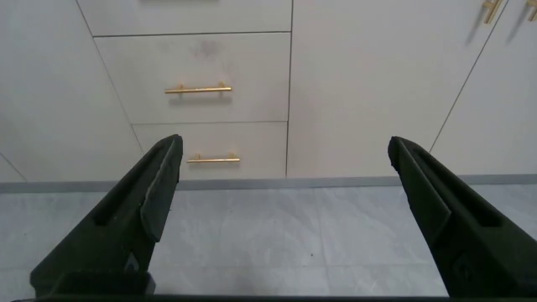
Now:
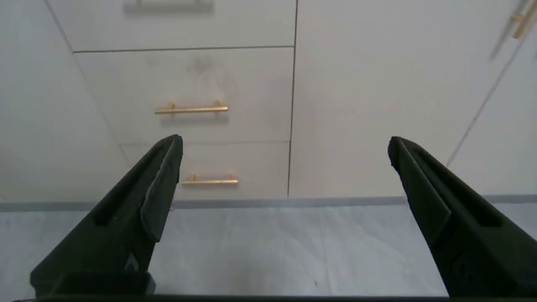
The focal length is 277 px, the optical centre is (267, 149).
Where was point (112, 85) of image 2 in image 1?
[127, 67]
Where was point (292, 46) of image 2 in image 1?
[289, 31]
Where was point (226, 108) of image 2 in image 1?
[229, 88]
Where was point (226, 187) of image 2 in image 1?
[229, 167]
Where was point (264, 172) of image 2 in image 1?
[264, 152]
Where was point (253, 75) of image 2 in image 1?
[254, 58]
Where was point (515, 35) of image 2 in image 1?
[486, 21]
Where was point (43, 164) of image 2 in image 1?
[59, 144]
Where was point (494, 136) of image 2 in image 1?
[475, 117]
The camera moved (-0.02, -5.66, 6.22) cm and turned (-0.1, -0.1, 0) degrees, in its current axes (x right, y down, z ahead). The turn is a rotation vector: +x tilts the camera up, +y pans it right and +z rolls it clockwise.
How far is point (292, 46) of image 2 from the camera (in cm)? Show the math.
Match in image 1: (289, 31)
Lens distortion: small
Without the rotation = (289, 31) rotated by (0.1, 0.1, 0) degrees = (290, 30)
Disparity in y = 30 - 46 = -16 px
Pixels from centre = 30 - 149 = -119 px
Depth = (focal length · move down - pixels from centre · move ahead) / disparity = (277 · (-5.66) - (-119) · 6.22) / (-16) = (-1567.82 - (-740.18)) / (-16) = -827.64 / (-16) = 51.7 cm
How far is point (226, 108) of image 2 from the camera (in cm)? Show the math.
Match in image 1: (229, 88)
Lens distortion: small
Without the rotation = (229, 88) rotated by (0.1, 0.1, 0) degrees = (229, 88)
Disparity in y = 88 - 108 = -20 px
Pixels from centre = 88 - 149 = -61 px
Depth = (focal length · move down - pixels from centre · move ahead) / disparity = (277 · (-5.66) - (-61) · 6.22) / (-20) = (-1567.82 - (-379.42)) / (-20) = -1188.4 / (-20) = 59.4 cm
